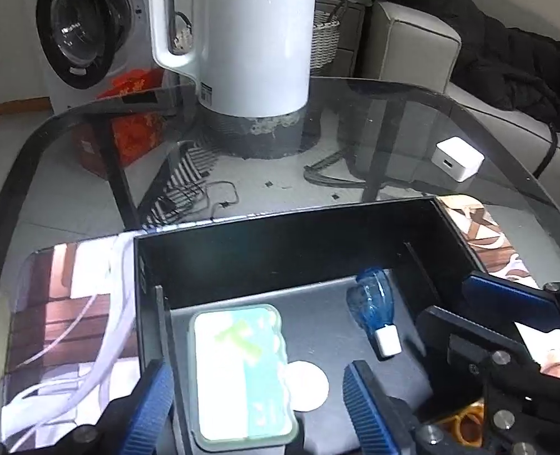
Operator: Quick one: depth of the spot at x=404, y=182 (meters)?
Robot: 0.332
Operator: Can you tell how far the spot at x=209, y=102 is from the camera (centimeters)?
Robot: 39.9
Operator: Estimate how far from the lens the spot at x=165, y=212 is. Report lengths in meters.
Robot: 0.281
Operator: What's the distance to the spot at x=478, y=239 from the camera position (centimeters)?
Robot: 28.5
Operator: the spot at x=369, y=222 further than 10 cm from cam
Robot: yes
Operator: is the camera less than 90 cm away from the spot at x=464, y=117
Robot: yes
